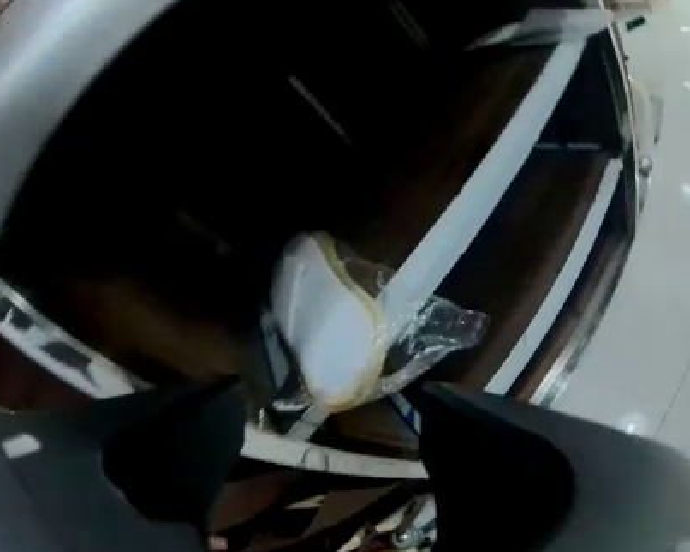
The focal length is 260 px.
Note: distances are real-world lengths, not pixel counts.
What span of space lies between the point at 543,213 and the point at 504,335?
0.912 ft

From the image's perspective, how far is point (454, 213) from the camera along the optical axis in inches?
9.08

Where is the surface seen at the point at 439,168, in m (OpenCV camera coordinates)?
(0.112, -0.125, 0.278)

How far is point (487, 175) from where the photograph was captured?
0.23 m

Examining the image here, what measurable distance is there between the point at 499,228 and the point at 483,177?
0.35 metres

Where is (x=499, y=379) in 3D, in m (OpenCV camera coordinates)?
(0.254, 0.174, 0.382)

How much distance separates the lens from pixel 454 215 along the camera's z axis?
231 mm

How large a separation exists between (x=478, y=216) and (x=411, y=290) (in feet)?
0.34

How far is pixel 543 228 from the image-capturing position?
17.48 inches

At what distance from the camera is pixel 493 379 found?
381 millimetres

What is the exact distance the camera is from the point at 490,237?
0.53 meters

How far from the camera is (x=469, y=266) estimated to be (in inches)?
20.66

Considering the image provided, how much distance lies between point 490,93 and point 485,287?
0.34 meters

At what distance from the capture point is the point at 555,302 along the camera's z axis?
0.39 metres

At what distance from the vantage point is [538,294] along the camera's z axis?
395mm

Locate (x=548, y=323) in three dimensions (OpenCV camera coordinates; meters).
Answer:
(0.360, 0.089, 0.391)

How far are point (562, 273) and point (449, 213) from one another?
13.48 inches
